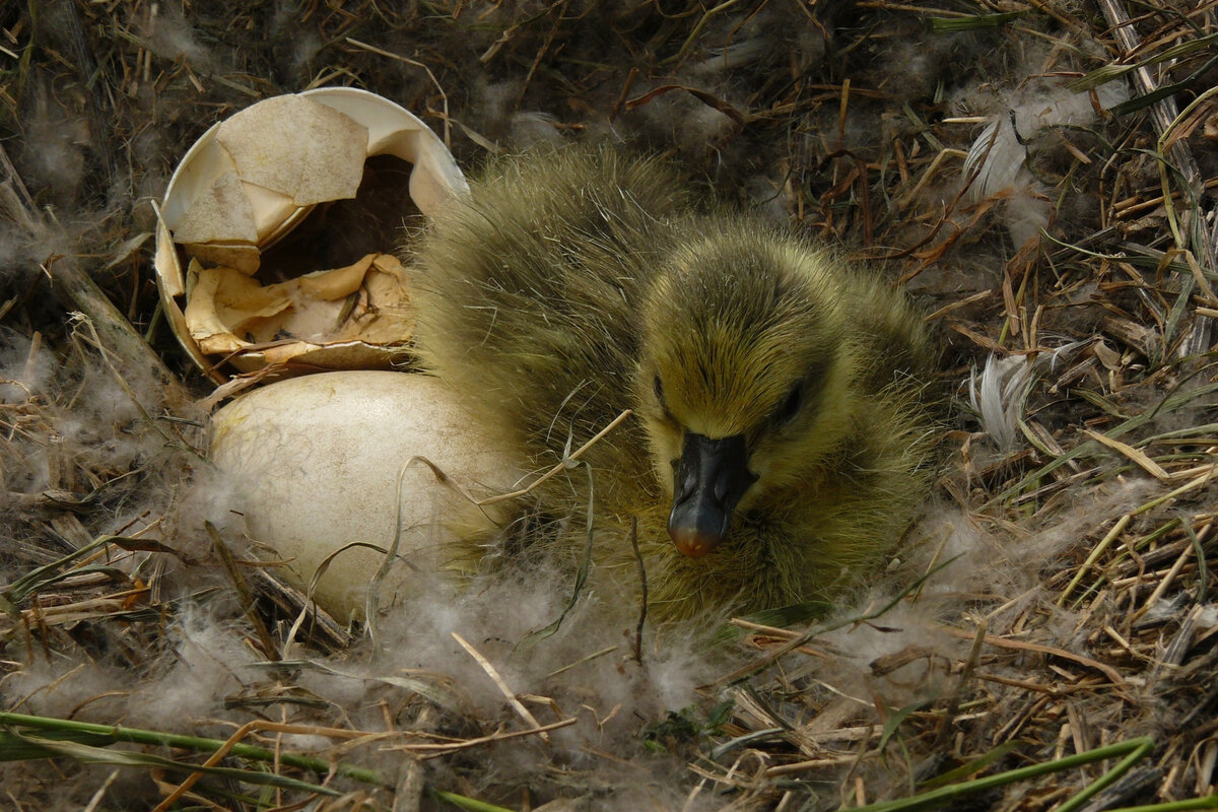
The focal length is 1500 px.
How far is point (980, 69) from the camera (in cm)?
35.6
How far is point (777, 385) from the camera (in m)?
0.284
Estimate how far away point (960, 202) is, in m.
0.348
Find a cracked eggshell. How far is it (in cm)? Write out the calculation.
Position in the image: (274, 202)
Opposite edges: (199, 365), (382, 97)
Apparent size = √((382 − 199)² + (365 − 97)²) = 325 px
Real size ≈ 7.5 cm
Distance = focal length × real size / apparent size = 1500 × 7.5 / 325 = 34.6 cm
